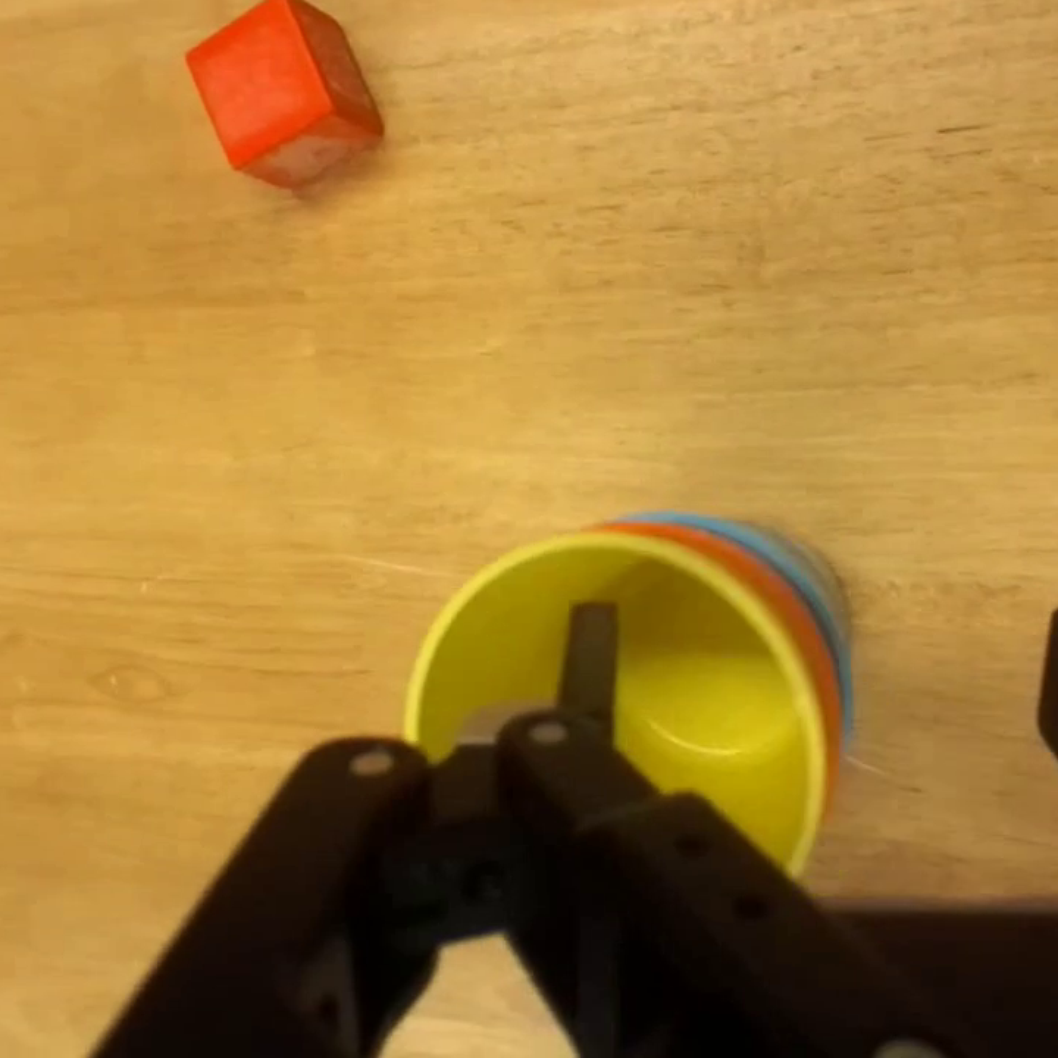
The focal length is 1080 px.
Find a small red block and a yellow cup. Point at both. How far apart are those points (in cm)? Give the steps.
Small red block: pixel (284, 93), depth ≈ 29.4 cm
Yellow cup: pixel (716, 692), depth ≈ 27.5 cm
Offset in the image plane ≈ 19.8 cm
Depth offset = 29.4 − 27.5 = 1.9 cm
Straight-line distance = √(offset in the image plane² + depth offset²) = √(19.8² + 1.9²) = 19.9 cm
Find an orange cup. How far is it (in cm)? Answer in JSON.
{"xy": [741, 563], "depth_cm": 21.8}
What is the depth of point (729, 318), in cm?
29.6
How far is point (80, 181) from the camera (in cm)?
35.1
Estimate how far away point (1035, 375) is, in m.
0.276
